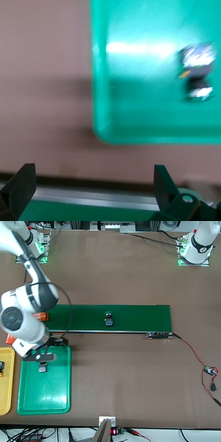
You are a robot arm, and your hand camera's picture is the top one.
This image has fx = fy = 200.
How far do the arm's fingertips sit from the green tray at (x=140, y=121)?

Estimated at 15.9 centimetres.

